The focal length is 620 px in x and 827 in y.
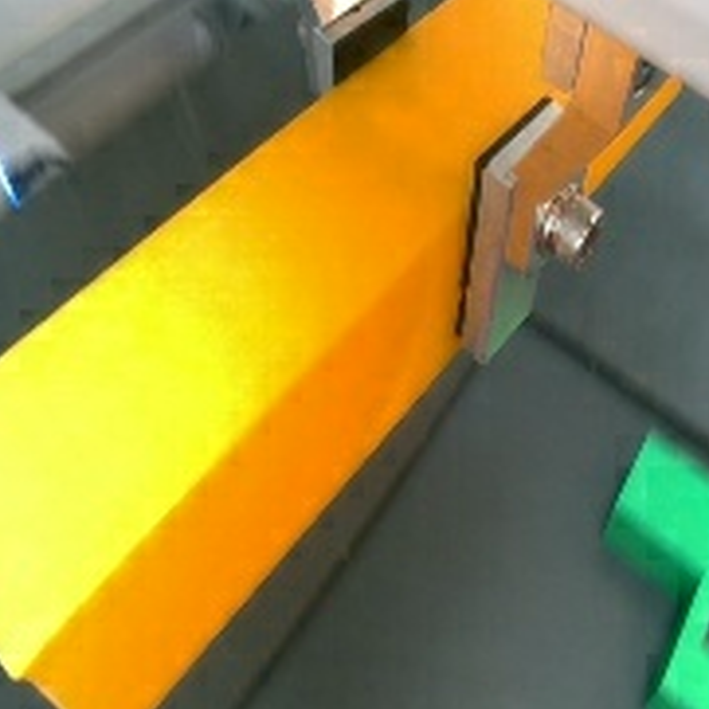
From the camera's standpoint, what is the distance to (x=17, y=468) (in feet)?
0.323

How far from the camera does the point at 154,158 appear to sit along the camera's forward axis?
539mm

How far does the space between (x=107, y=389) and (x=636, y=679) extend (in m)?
0.303

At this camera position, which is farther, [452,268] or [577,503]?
[577,503]

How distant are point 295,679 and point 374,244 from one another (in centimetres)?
24.8

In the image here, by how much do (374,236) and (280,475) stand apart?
39mm

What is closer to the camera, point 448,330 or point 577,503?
point 448,330

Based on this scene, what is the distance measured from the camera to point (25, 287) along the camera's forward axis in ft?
1.538

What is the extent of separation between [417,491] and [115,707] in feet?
0.906

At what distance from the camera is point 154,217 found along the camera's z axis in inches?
19.64

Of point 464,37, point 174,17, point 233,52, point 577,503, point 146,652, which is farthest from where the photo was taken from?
point 174,17

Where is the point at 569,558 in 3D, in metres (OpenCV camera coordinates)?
(0.123, 0.088, 0.343)

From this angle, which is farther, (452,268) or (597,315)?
(597,315)

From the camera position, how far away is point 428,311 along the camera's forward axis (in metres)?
0.131

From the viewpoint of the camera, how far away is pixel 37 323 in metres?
0.450

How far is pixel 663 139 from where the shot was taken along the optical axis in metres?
0.511

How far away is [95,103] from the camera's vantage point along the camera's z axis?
0.640m

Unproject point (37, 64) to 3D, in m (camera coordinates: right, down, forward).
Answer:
(-0.319, -0.219, 0.636)

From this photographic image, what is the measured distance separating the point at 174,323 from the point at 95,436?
20mm

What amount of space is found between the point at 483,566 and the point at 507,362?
0.382ft

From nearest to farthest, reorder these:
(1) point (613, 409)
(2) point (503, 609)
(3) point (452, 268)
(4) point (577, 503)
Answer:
(3) point (452, 268)
(2) point (503, 609)
(4) point (577, 503)
(1) point (613, 409)

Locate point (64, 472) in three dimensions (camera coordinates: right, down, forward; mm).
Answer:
(-45, 14, 98)

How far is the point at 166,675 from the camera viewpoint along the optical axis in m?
0.114
